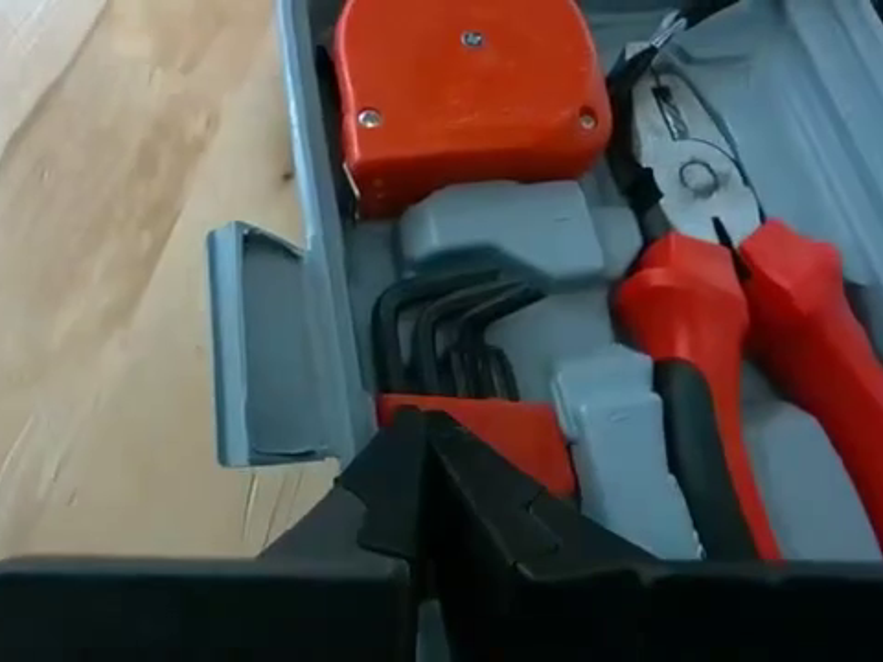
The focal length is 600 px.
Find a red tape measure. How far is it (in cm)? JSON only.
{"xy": [468, 83], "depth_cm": 13.0}
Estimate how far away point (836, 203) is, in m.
0.137
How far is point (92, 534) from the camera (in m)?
0.132
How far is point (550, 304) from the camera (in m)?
0.133
